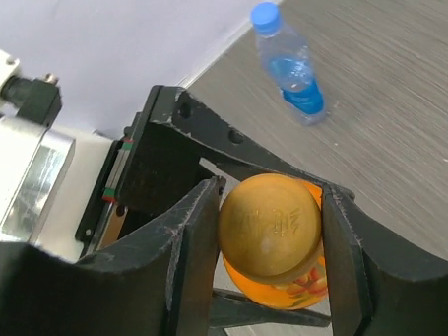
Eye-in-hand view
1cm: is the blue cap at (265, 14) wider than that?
Yes.
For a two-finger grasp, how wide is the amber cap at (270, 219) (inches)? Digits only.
1.4
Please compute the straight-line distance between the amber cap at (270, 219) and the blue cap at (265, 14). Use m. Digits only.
0.328
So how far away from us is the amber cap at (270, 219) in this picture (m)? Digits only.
0.135
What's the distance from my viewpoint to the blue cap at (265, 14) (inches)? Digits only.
16.4
